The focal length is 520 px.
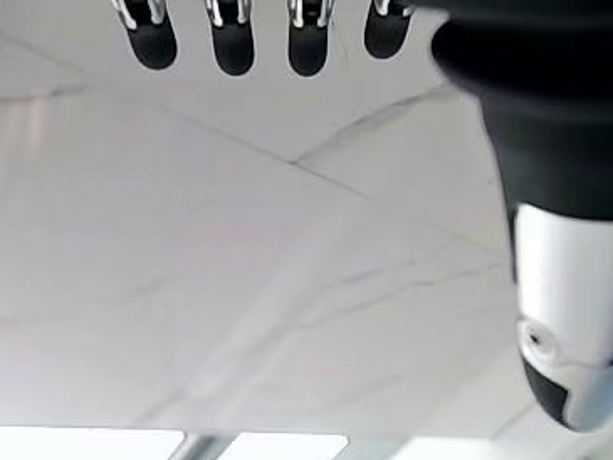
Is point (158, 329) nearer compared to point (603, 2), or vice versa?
point (603, 2)

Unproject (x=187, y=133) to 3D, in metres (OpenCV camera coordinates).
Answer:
(-0.194, -0.157, 0.845)

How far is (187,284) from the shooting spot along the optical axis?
3.491ft

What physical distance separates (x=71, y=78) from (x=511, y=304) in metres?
1.304

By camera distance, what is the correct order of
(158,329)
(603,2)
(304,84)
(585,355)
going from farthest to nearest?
(158,329), (304,84), (585,355), (603,2)

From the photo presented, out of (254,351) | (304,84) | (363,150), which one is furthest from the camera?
(254,351)

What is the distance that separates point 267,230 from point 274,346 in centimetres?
37.4

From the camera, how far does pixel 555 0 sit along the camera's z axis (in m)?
0.104

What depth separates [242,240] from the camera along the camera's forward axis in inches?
40.71

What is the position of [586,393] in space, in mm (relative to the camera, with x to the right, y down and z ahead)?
(162, 94, 304)

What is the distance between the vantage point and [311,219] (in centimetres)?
105.6

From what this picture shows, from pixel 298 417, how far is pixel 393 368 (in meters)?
0.312

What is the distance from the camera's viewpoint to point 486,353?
1.682 m

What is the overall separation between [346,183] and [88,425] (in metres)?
0.828

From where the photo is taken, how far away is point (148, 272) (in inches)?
39.68

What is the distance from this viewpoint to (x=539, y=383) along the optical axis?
1.071 ft

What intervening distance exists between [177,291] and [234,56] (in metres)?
0.961

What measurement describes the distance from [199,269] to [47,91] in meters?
0.441

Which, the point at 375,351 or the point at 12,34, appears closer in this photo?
the point at 12,34

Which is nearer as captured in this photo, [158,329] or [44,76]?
[44,76]

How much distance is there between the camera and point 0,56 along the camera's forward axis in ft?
2.253

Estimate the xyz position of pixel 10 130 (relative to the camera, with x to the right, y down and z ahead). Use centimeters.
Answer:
(-42.4, -14.4, 75.3)

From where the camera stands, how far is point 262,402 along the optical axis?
4.651ft
